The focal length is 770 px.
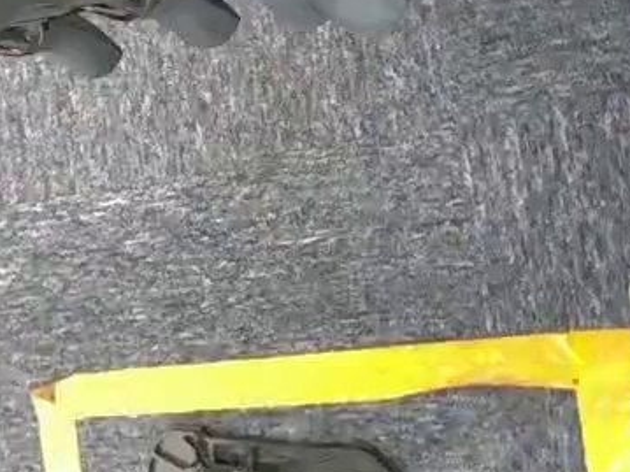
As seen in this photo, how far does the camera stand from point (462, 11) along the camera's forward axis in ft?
2.136

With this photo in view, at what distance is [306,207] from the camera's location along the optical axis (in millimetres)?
690

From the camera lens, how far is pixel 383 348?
674 mm

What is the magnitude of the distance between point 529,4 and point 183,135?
0.319 metres

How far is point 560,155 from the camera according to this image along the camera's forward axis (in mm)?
635

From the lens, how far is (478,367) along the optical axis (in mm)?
654

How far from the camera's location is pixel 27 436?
778 mm

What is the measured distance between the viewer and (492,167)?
2.126 ft

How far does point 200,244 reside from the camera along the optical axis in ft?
2.367

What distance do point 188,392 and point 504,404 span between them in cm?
27.7

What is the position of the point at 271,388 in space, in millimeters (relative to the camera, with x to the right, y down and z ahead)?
(-42, 138, 698)

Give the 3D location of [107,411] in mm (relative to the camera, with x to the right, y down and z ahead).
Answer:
(-207, 176, 745)

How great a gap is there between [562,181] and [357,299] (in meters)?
0.188

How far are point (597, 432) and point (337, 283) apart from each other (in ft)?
0.748

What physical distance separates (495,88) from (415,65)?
0.221 ft

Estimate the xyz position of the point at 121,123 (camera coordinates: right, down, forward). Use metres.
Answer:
(-0.194, -0.113, 0.743)

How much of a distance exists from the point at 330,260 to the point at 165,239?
165 mm

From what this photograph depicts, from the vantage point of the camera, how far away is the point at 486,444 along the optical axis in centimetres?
65.5
